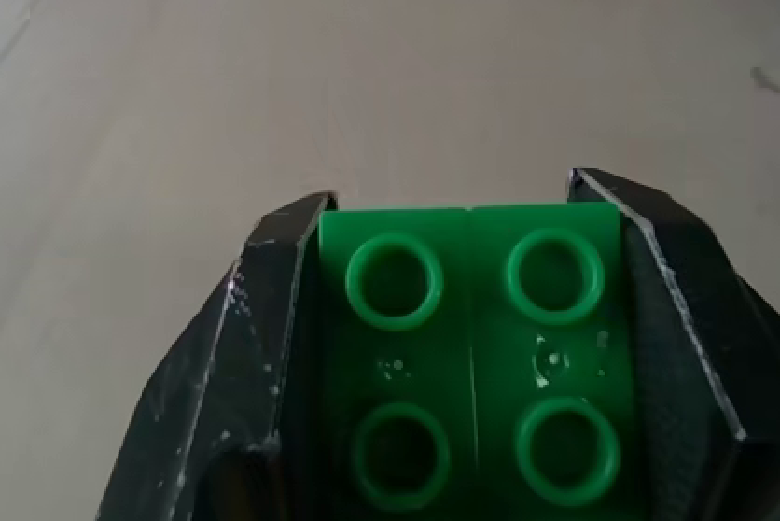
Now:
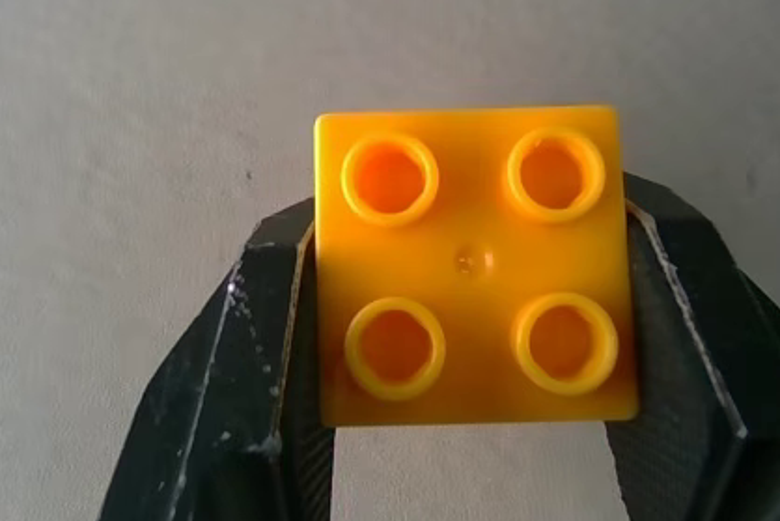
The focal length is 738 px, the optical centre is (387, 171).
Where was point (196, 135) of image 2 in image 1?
hidden
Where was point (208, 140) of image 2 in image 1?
hidden
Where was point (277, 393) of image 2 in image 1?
on the gripper
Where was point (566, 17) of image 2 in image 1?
hidden
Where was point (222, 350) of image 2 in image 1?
on the gripper
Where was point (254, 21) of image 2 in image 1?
hidden
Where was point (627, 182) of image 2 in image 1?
on the gripper
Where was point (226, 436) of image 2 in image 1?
on the gripper
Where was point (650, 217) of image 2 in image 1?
on the gripper
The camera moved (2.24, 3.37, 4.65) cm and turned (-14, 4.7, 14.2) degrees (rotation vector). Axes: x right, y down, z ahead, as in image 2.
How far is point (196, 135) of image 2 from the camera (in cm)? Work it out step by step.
Match in image 1: hidden, so can't triangulate
Depth: about 12.7 cm
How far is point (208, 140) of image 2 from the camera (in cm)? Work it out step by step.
Match in image 1: hidden, so can't triangulate
Depth: about 12.7 cm
